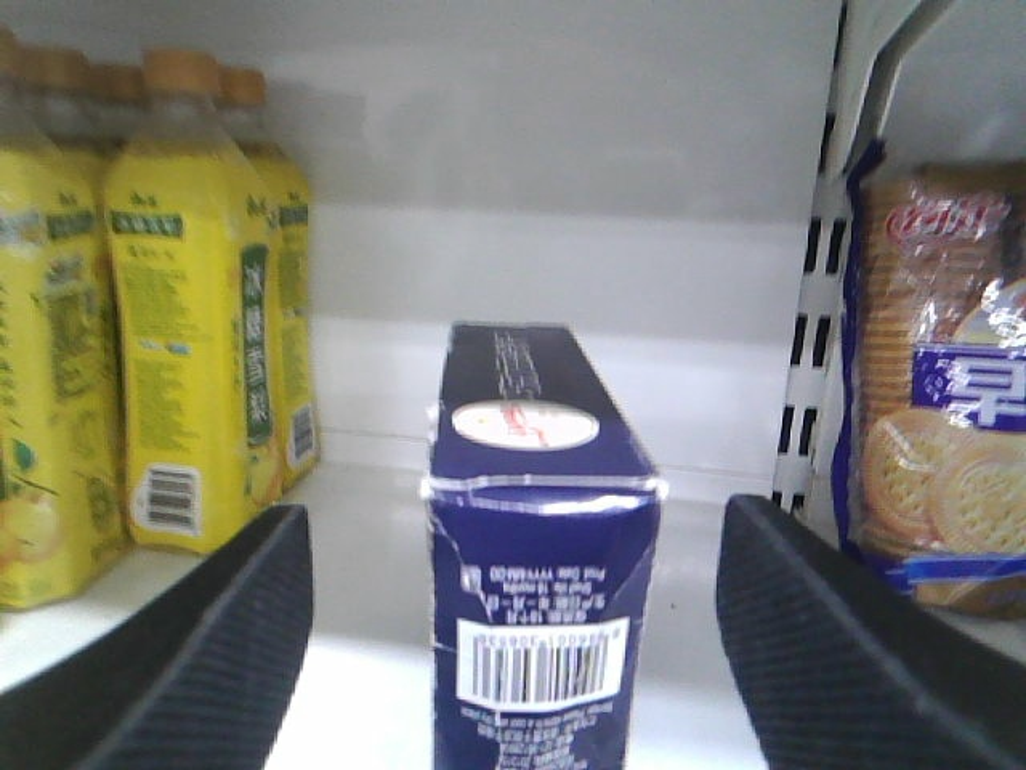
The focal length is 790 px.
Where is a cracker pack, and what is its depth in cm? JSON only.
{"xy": [932, 449], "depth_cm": 32.4}
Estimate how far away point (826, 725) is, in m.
0.08
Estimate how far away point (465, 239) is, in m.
0.43
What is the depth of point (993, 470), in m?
0.32
